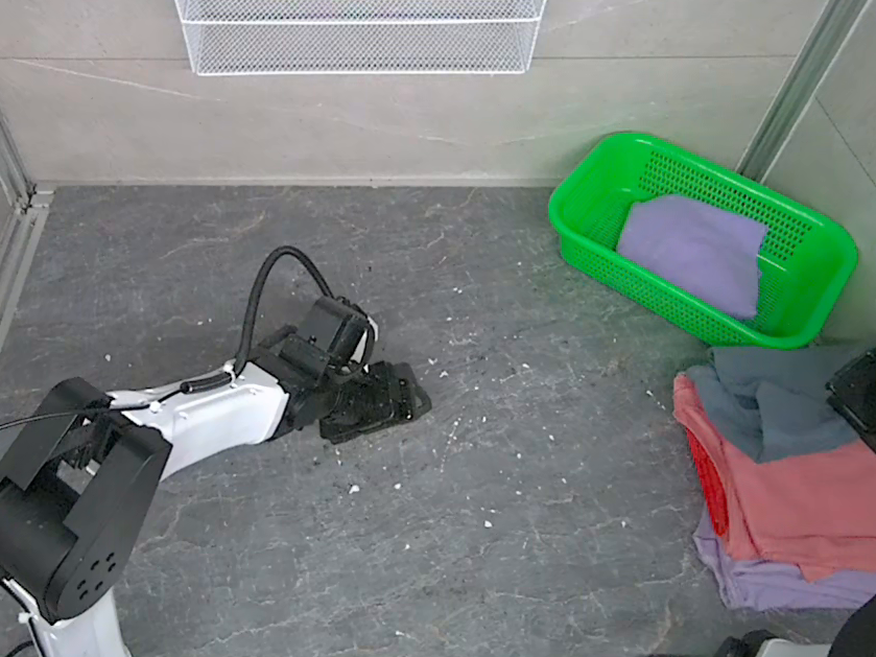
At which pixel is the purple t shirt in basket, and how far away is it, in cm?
(708, 257), 110.7 cm
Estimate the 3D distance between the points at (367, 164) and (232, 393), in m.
0.682
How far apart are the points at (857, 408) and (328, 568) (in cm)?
56.6
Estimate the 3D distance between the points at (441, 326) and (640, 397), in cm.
27.5
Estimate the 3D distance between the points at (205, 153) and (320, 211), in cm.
20.5
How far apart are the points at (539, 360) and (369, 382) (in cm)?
30.5
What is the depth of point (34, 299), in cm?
109.1
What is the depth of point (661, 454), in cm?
93.9
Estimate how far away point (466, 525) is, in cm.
88.7
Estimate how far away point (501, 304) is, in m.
1.085
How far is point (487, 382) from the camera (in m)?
1.005
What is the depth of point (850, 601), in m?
0.817
